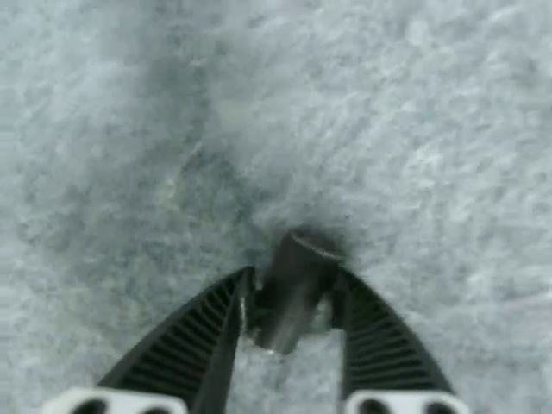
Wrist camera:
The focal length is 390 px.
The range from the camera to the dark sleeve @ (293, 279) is 108 mm.
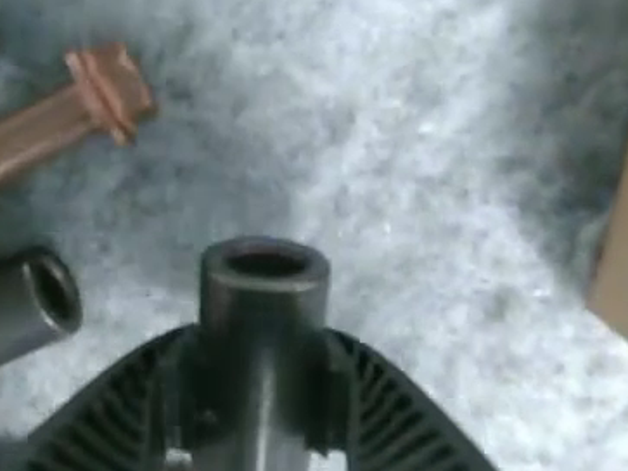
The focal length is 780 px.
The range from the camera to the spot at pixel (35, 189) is 144 mm.
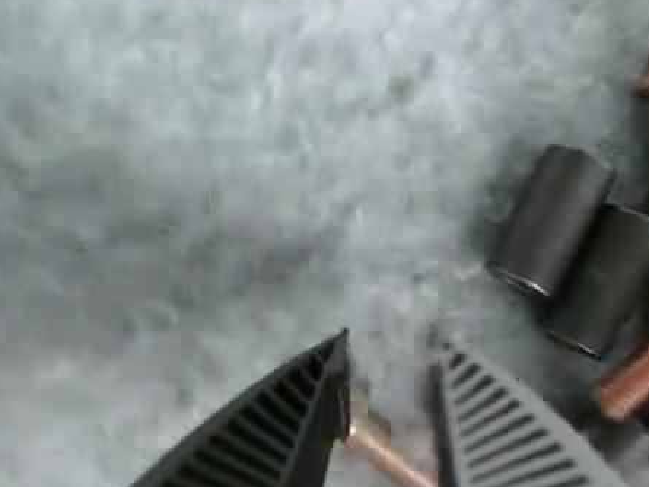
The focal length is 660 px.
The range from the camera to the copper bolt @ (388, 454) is 162 mm.
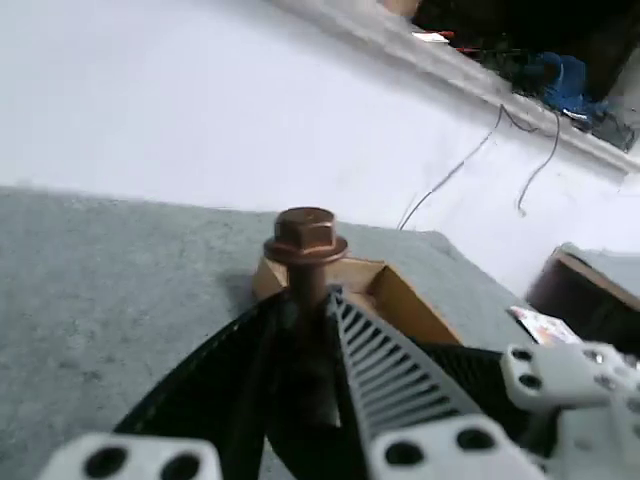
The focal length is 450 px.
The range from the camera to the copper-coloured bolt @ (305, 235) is 108 mm.
